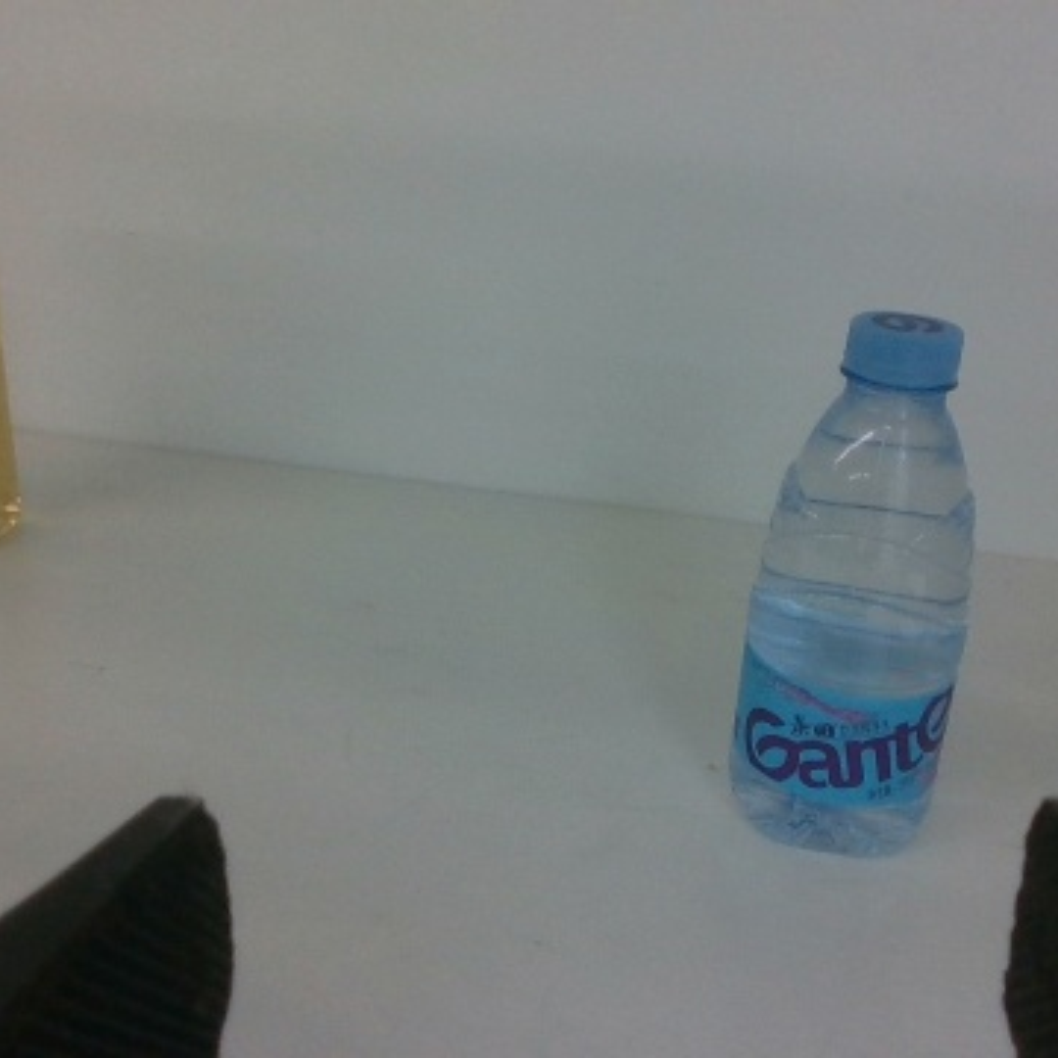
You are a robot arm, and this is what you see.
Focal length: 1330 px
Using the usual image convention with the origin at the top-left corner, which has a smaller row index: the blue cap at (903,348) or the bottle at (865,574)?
the blue cap
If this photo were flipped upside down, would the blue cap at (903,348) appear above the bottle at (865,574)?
no
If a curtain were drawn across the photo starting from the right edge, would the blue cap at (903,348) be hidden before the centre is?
yes
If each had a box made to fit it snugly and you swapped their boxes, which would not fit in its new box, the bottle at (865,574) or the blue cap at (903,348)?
the bottle
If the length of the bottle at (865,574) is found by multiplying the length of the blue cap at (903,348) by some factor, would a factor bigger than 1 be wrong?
no
